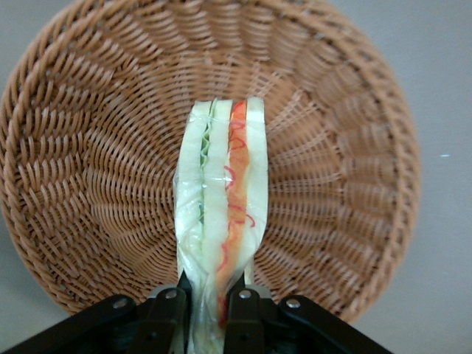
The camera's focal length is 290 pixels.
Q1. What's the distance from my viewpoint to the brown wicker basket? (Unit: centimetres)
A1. 22.7 cm

